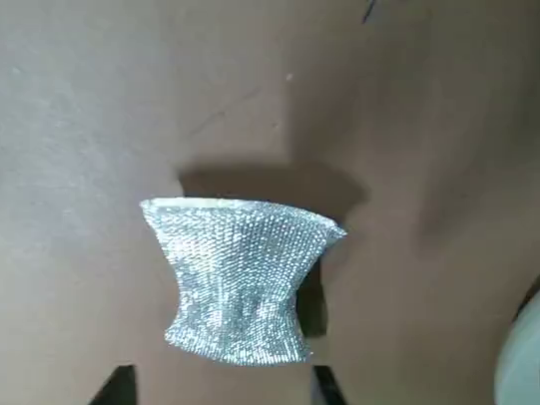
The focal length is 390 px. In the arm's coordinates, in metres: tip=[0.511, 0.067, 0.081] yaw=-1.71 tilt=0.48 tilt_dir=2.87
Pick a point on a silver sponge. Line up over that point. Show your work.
Silver sponge: at (241, 256)
Where the gripper would land: (238, 290)
Offset right in the image ≈ 0.002 m
Offset up in the image ≈ 0.021 m
Image right, in the arm's axes = (cos(yaw), sin(yaw)) = (cos(-1.71), sin(-1.71)) = (-0.139, -0.990)
Image up, in the arm's axes = (-sin(yaw), cos(yaw)) = (0.990, -0.139)
Move = offset right · image right + offset up · image up = 0.002 · (-0.139, -0.990) + 0.021 · (0.990, -0.139) = (0.021, -0.005) m
Target = tip + move = (0.511, 0.067) + (0.021, -0.005) = (0.532, 0.062) m
Distance to move = √(0.021² + (-0.005)²) = 0.022 m
Already lined up (within 0.02 m)? 0.022 ≥ 0.02, so no
